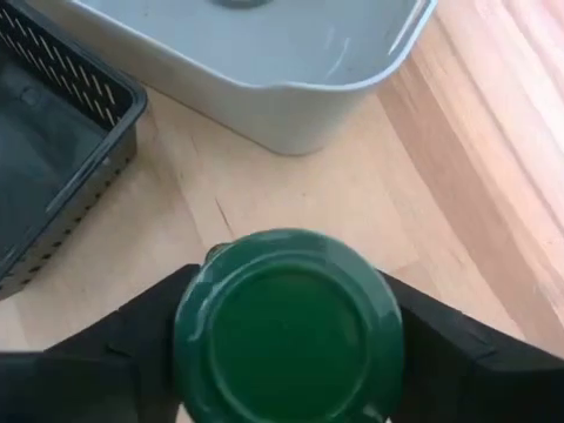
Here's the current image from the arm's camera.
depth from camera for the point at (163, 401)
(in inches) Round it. 3 in
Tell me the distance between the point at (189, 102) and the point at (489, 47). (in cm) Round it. 16 cm
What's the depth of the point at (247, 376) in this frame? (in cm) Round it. 7 cm
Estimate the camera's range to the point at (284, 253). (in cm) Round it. 7 cm
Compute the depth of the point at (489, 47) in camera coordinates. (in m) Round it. 0.22 m
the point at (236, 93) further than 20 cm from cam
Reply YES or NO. NO
